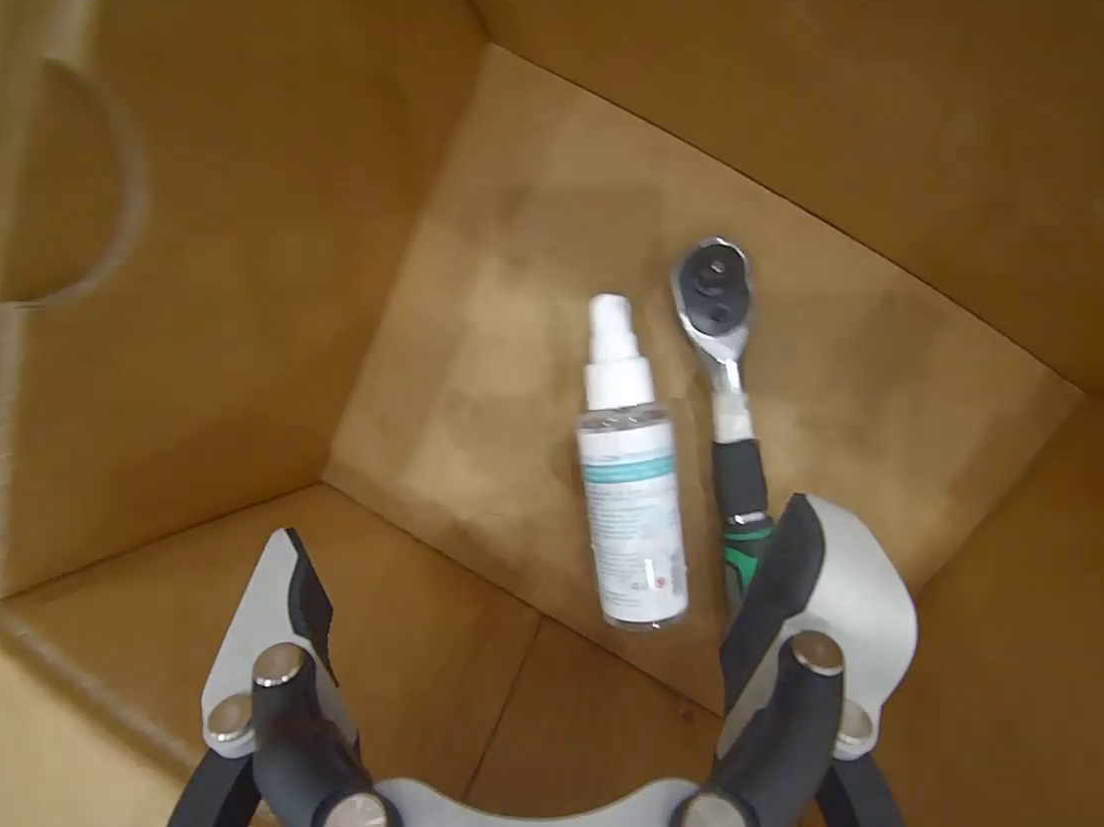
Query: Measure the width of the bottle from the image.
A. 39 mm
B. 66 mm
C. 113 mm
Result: A. 39 mm
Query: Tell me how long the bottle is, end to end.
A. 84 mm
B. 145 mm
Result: B. 145 mm
